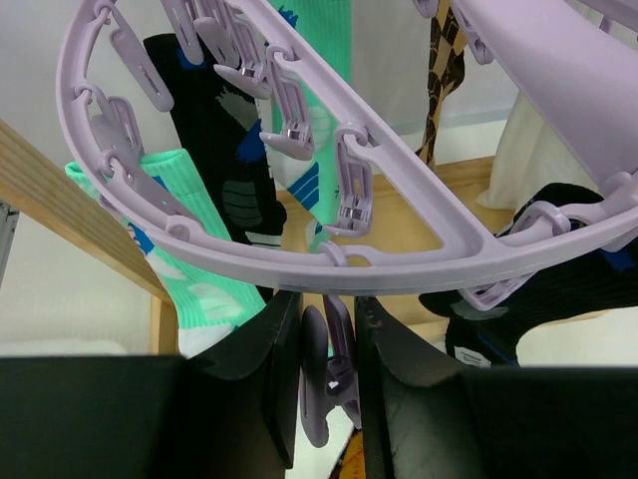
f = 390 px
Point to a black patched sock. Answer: (215, 150)
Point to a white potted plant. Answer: I can't find the white potted plant in this picture.
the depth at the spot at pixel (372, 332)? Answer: I'd estimate 0.095 m.
